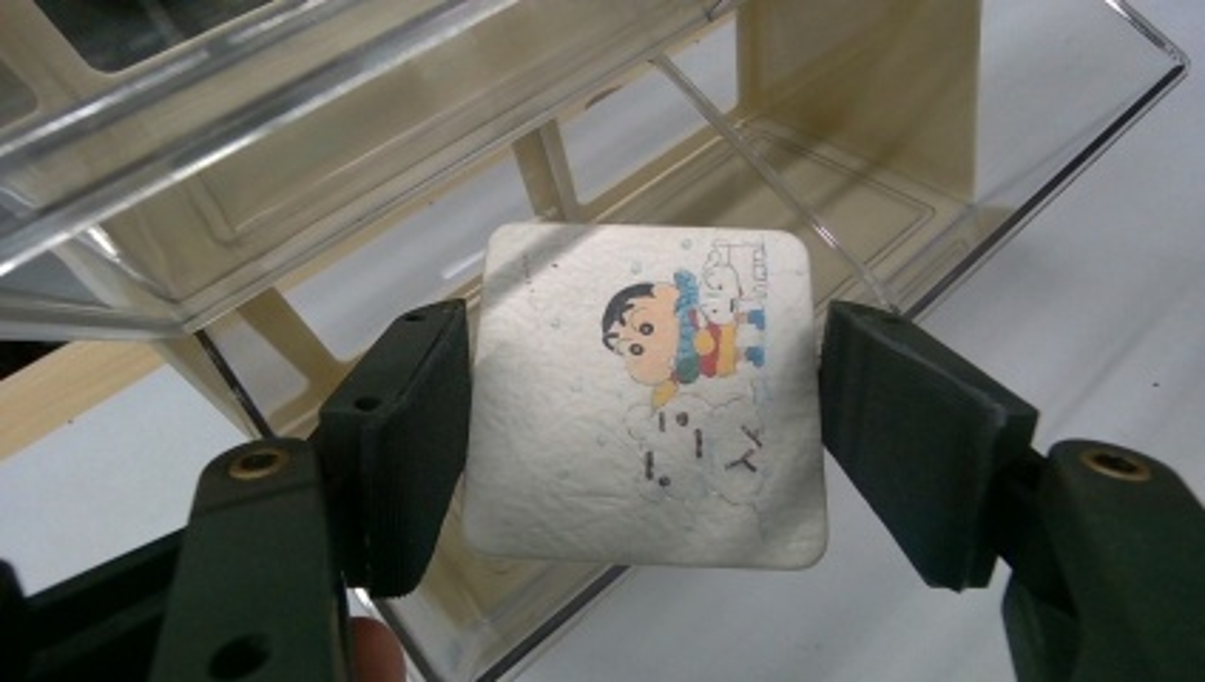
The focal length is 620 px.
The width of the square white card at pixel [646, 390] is 2in.
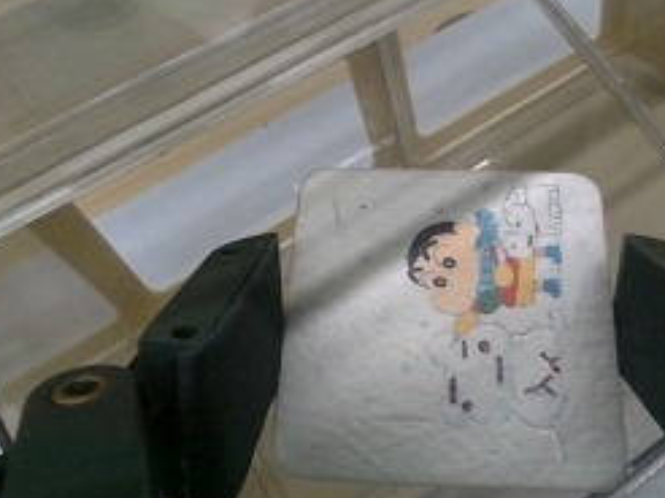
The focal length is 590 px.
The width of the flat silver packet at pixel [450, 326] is 2in.
